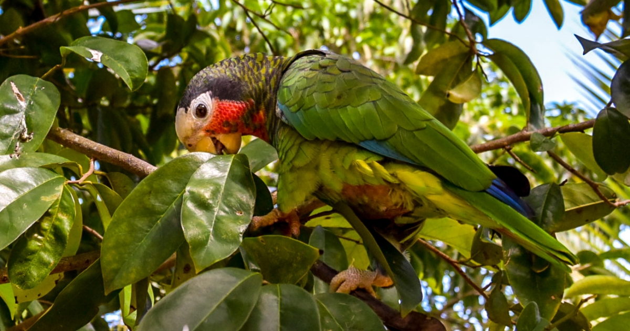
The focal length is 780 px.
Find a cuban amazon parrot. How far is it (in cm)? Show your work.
Location: (352, 145)
Edge pixels: (191, 82), (573, 255)
Size in the image = √((573 − 191)² + (255 − 82)²) = 419 px
Actual size ≈ 31.6 cm
Distance from the camera = focal length × actual size ÷ size in the image = 780 × 31.6 ÷ 419 = 58.8 cm
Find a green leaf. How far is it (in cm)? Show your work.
Location: (147, 223)
Edge pixels: (107, 290), (192, 152)
Size in the image = √((192 − 107)² + (290 − 152)²) = 162 px
Actual size ≈ 9.3 cm
Distance from the camera = focal length × actual size ÷ size in the image = 780 × 9.3 ÷ 162 = 44.8 cm
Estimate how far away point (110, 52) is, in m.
0.544
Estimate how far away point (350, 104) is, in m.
0.582
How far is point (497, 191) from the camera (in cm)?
53.1
